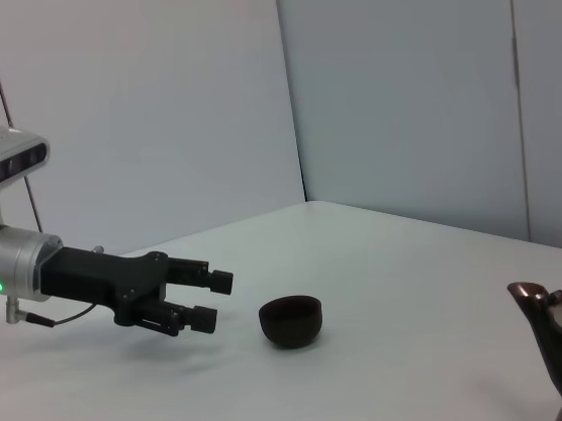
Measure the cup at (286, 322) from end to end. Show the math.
Physical span ≈ 4.9 cm
Edges: (260, 322), (321, 322)
Apparent span = 321 - 260 = 61 px
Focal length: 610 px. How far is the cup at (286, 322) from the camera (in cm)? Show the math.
Distance from the camera = focal length × physical span / apparent span = 610 × 4.9 / 61 = 49.0 cm
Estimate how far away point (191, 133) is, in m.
0.872
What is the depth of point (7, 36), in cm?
74.6
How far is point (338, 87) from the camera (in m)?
0.840
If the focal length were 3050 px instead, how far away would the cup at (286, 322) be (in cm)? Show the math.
Distance from the camera = focal length × physical span / apparent span = 3050 × 4.9 / 61 = 245.0 cm
